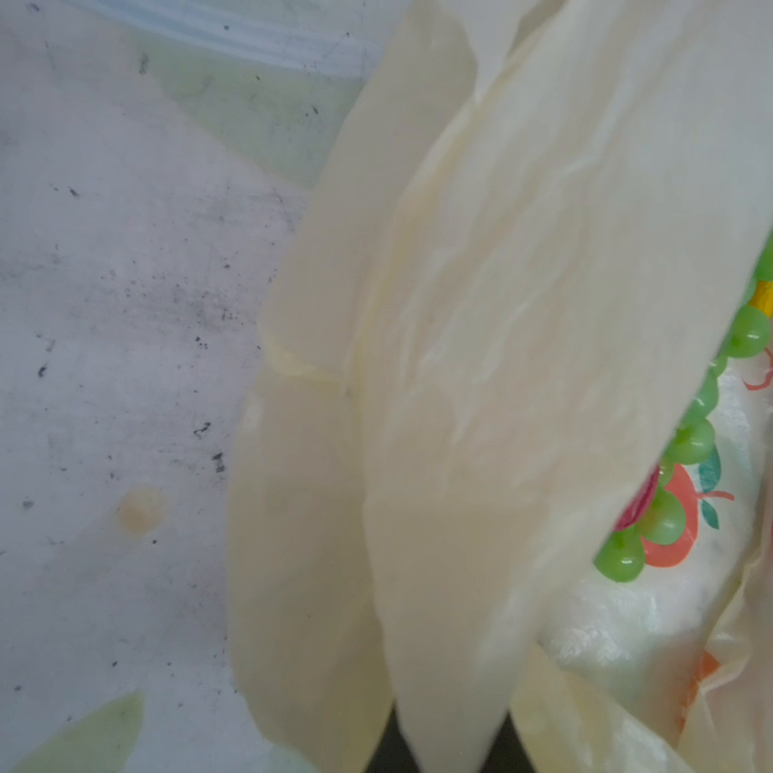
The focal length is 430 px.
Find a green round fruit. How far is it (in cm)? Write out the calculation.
Pixel: (661, 524)
Edges: (651, 541), (678, 498)
Apparent size = sqrt((678 - 651)^2 + (541 - 498)^2) = 51 px
True size: about 1.7 cm
Distance = focal length * true size / apparent size = 430 * 1.7 / 51 = 14.3 cm
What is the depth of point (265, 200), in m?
0.160
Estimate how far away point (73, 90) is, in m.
0.150
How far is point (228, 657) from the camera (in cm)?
12.8
